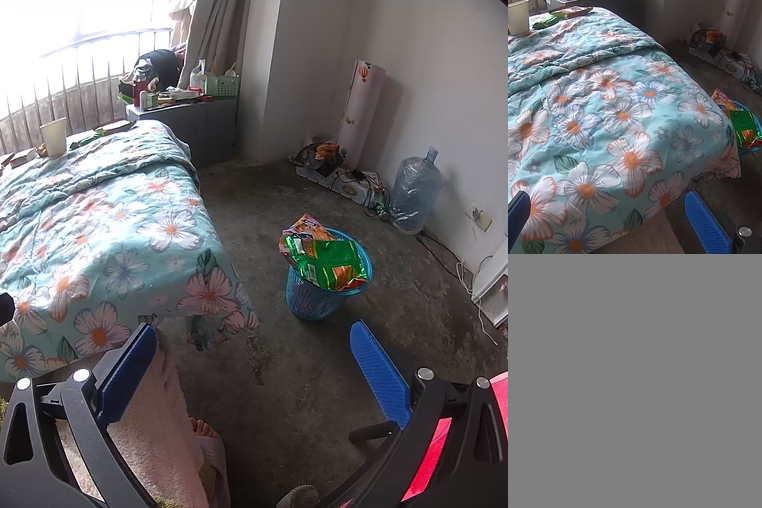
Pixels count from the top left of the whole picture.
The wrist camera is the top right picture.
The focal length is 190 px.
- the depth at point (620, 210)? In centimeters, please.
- I'd estimate 19.5 cm.
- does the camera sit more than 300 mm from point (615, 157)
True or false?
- false
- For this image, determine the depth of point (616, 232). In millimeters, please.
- Point (616, 232) sits about 194 mm away.
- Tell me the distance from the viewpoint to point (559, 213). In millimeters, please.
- I'd say 164 mm.
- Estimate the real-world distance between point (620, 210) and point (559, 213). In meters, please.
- Close to 0.065 m.
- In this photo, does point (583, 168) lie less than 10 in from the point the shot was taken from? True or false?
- true
